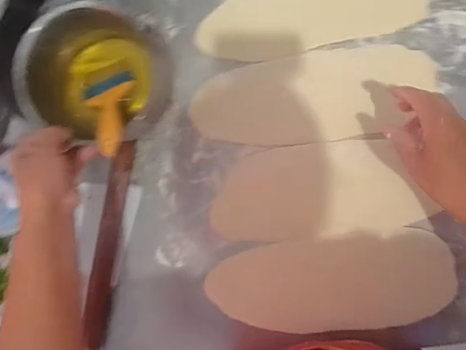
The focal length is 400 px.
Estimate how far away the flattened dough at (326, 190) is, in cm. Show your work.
Opposite edges: (211, 225), (435, 203)
Physical size ≈ 32.1 cm
Size in the image = √((435 − 211)² + (225 − 203)²) = 225 px
Depth = focal length × physical size / size in the image = 400 × 32.1 / 225 = 57.1 cm
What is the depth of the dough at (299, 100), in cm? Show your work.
Opposite edges: (190, 111), (437, 82)
Physical size ≈ 36.9 cm
Size in the image = √((437 − 190)² + (111 − 82)²) = 249 px
Depth = focal length × physical size / size in the image = 400 × 36.9 / 249 = 59.3 cm
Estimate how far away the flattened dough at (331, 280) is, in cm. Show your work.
Opposite edges: (207, 295), (455, 265)
Physical size ≈ 34.7 cm
Size in the image = √((455 − 207)² + (295 − 265)²) = 250 px
Depth = focal length × physical size / size in the image = 400 × 34.7 / 250 = 55.5 cm
